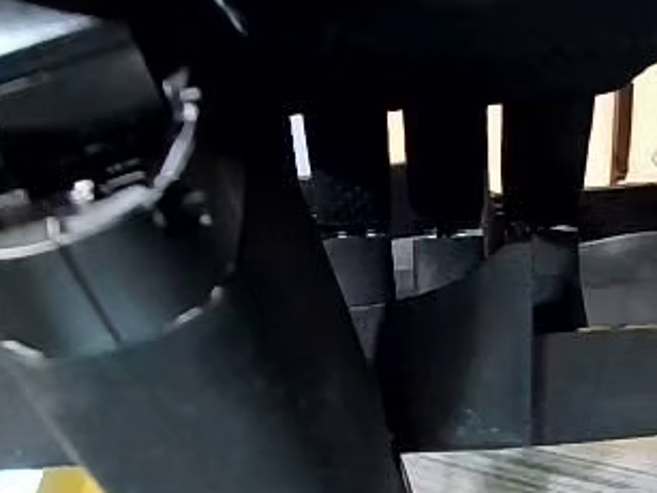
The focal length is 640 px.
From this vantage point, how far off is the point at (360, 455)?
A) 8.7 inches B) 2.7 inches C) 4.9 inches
B)
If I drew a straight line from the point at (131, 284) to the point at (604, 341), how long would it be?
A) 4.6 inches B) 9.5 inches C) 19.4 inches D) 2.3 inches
D)
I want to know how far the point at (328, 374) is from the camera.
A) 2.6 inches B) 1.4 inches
A)
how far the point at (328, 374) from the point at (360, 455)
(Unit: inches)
0.5 inches
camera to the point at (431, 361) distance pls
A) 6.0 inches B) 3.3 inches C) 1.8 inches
B)
